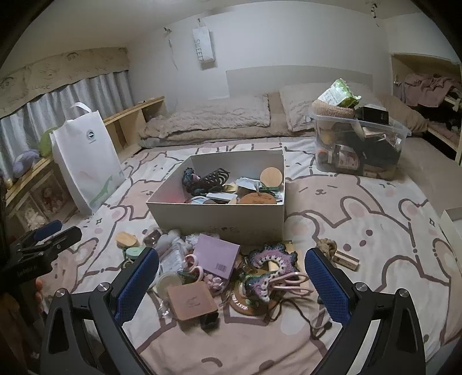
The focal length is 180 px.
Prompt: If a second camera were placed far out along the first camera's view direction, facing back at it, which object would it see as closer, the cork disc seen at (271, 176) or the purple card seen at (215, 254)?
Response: The cork disc

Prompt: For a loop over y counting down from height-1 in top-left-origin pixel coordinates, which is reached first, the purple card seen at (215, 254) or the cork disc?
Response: The purple card

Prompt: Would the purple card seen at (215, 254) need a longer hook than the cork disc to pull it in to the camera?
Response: No

